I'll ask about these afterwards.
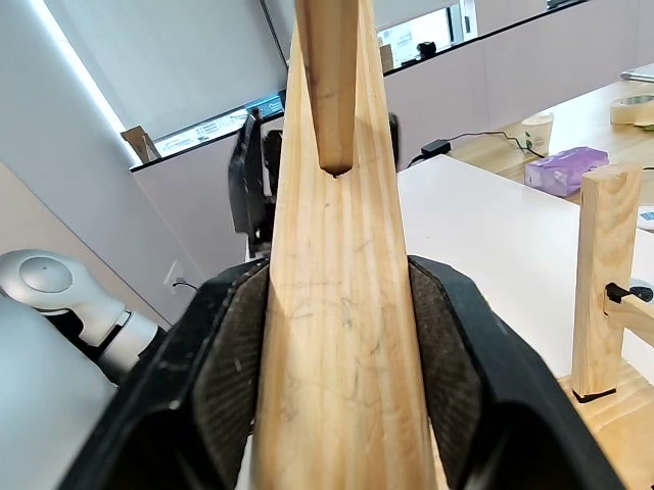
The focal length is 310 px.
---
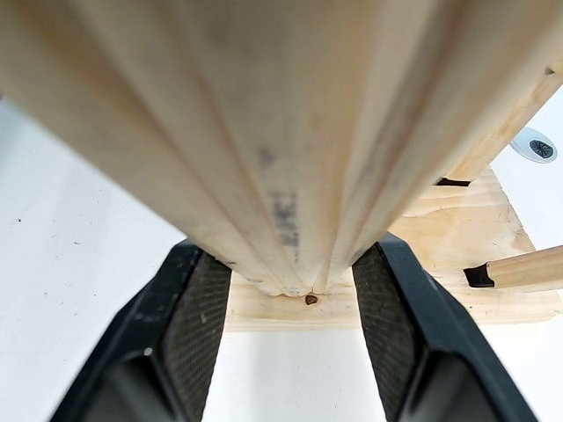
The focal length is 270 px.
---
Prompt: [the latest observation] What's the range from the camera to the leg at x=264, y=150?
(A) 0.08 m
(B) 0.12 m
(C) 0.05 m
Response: (C)

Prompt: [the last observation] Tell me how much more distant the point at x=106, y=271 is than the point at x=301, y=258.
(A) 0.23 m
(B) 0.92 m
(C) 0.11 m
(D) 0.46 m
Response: (C)

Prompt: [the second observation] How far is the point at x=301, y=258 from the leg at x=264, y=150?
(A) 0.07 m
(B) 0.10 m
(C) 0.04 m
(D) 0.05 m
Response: (C)

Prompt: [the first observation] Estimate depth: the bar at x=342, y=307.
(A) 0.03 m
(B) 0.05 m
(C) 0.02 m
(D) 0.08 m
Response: (D)

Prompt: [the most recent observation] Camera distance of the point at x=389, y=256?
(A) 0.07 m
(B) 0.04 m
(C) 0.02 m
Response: (A)

